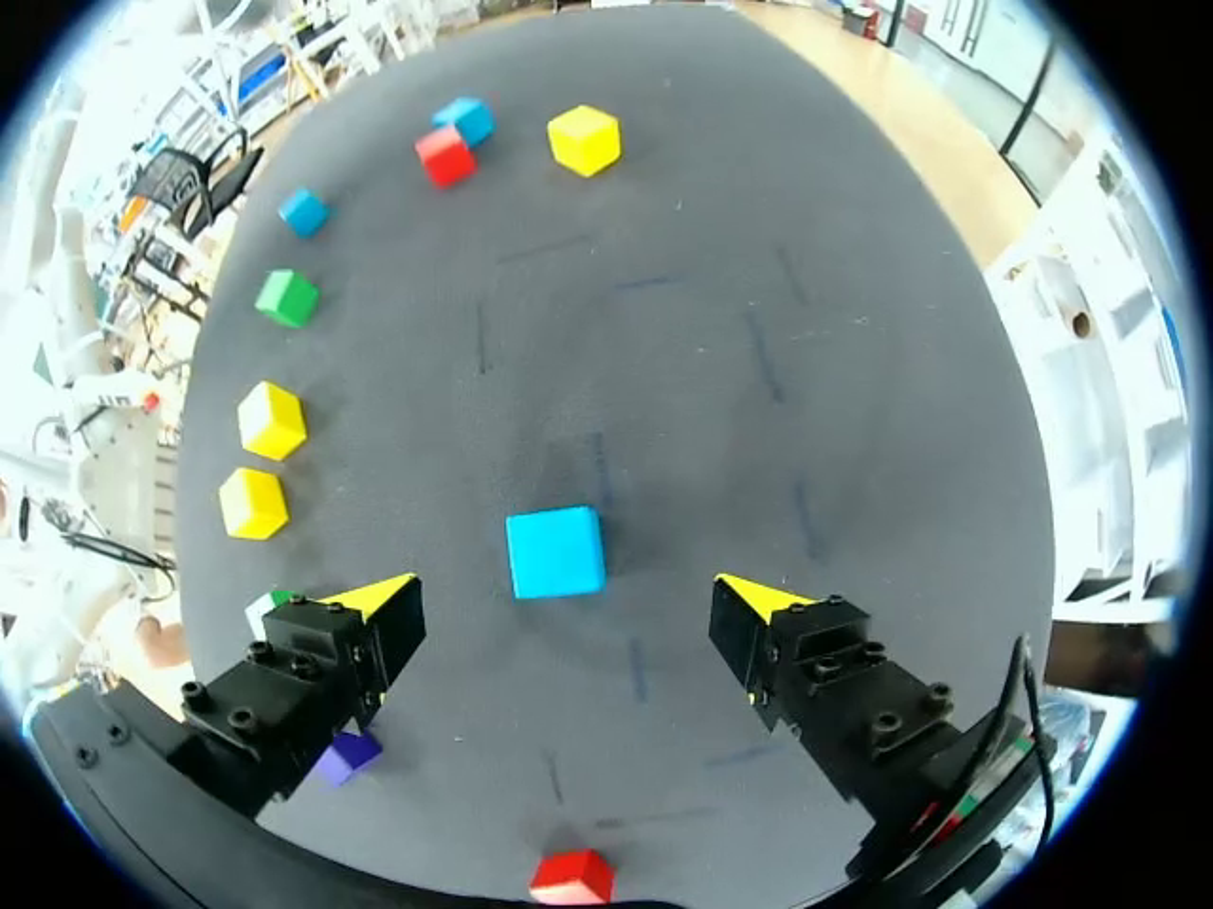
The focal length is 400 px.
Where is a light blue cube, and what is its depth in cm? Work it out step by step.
Location: (554, 544)
Endpoints: (511, 559), (601, 547)
Size in the image = √((601 - 511)² + (559 - 547)²) = 91 px
Real size ≈ 3.2 cm
Distance from the camera = focal length · real size / size in the image = 400 · 3.2 / 91 = 14.1 cm
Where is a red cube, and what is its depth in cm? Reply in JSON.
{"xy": [444, 152], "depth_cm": 20.1}
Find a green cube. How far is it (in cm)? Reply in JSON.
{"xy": [289, 298], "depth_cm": 20.0}
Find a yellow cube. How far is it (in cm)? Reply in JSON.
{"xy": [582, 137], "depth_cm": 18.0}
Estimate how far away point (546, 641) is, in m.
0.157
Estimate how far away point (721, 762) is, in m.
0.131
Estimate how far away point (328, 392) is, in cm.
20.2
